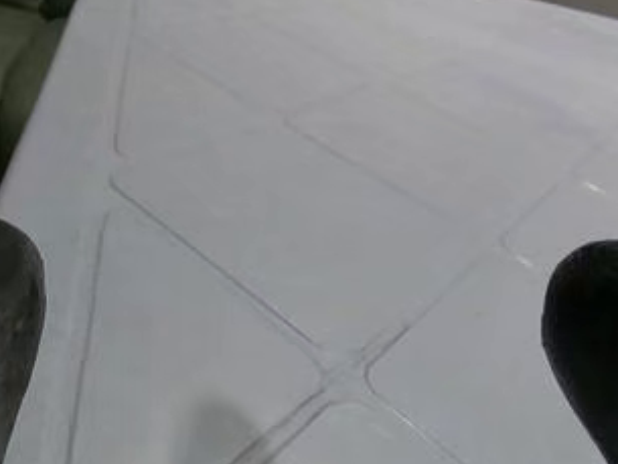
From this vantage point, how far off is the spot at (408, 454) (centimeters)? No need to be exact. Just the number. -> 20
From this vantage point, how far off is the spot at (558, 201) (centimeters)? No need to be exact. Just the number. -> 37
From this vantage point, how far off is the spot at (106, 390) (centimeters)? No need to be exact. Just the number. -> 19
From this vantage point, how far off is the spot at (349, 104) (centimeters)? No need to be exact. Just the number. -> 41
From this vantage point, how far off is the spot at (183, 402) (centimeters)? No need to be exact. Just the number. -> 19
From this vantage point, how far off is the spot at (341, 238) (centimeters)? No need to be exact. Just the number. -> 29
